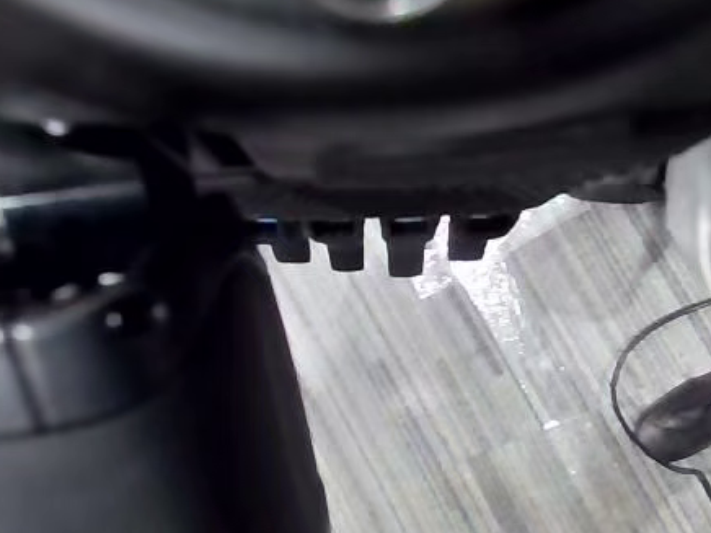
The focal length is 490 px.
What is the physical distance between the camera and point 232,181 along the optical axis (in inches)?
2.64

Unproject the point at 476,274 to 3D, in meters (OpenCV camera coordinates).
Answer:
(0.156, 0.013, 0.648)

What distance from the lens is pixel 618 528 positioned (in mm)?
608

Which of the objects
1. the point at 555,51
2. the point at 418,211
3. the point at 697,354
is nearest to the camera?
the point at 555,51

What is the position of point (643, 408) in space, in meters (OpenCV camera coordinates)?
(0.348, 0.173, 0.603)

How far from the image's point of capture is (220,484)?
6.1 centimetres

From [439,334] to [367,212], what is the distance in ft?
1.950

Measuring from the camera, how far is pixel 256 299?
7.1cm

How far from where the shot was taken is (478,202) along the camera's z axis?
8.1 centimetres

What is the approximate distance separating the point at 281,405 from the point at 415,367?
61.2 centimetres

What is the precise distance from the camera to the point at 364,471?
2.254ft

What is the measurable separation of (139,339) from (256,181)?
28 mm

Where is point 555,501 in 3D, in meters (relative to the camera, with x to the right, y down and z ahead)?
(0.258, 0.304, 0.624)

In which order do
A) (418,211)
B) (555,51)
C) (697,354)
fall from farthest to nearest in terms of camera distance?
(697,354) → (418,211) → (555,51)

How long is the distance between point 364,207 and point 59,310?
0.051 metres

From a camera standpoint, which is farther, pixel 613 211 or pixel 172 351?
pixel 613 211

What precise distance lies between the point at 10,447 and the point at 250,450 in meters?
0.029

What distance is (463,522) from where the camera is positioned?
651 millimetres

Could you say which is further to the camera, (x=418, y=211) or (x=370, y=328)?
(x=370, y=328)

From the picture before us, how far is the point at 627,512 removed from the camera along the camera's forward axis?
1.990 feet

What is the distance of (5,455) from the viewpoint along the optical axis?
49mm

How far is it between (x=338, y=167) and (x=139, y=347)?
0.033 m

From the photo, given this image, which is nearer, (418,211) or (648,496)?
(418,211)
